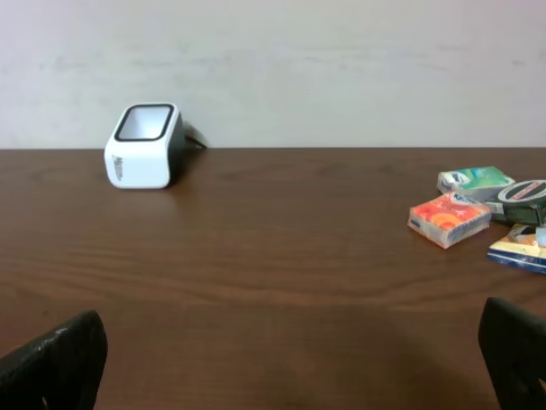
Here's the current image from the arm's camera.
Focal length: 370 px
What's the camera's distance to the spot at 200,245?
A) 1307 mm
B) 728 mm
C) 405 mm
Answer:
C
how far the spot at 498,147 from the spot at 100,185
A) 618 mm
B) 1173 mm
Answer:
A
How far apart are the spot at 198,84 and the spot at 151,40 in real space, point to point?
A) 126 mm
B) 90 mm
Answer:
B
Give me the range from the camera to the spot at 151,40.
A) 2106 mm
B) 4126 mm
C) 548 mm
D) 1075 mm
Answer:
C
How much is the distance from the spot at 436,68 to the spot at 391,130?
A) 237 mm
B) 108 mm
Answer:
B
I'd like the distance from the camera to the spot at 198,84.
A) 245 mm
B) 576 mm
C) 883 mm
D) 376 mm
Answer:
B
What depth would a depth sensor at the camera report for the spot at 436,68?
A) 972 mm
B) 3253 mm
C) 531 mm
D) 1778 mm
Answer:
C
